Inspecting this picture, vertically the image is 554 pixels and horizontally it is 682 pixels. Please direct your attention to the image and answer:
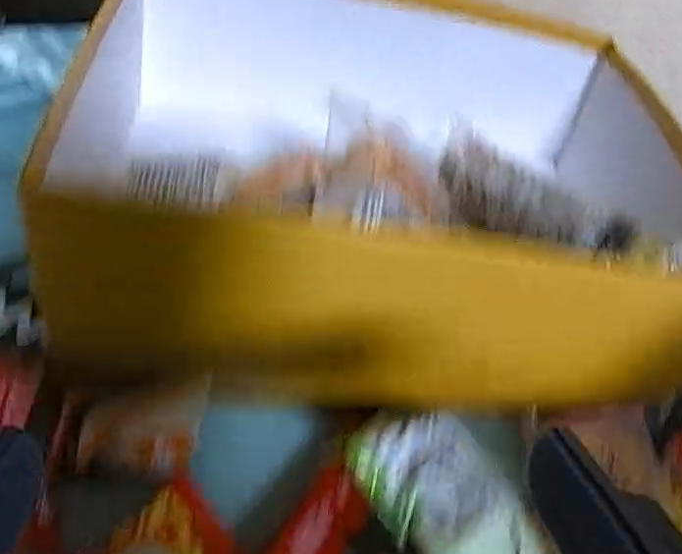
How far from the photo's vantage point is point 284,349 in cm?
22.6

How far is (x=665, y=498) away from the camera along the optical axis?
0.814ft

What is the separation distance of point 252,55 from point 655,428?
1.098 feet

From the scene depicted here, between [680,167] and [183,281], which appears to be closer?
[183,281]

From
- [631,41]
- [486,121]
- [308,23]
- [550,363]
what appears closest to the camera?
[550,363]

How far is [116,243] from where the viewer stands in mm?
179

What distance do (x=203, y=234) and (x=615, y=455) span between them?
0.215 metres

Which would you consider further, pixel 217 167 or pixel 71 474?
pixel 217 167

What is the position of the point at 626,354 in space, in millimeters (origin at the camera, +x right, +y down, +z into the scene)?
(130, 35, 251)

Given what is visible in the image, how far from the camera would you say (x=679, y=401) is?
0.322 meters

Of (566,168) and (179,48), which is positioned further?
(566,168)

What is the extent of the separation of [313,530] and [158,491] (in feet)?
0.225

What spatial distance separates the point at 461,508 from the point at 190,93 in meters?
0.315

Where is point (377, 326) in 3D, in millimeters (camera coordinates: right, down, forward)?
(13, 18, 217)

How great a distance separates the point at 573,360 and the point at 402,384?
0.077 metres

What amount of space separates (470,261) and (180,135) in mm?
250

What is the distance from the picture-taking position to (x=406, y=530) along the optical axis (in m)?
0.202

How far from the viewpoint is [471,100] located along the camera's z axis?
0.408 m

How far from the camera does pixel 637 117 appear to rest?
1.135ft

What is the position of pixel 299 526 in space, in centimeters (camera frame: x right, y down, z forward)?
(-1.4, 9.2, 21.0)

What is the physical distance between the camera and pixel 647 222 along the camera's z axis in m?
0.335

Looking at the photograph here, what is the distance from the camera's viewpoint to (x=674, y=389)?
0.290m

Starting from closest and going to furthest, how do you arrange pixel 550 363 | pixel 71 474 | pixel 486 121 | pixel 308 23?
pixel 71 474
pixel 550 363
pixel 308 23
pixel 486 121
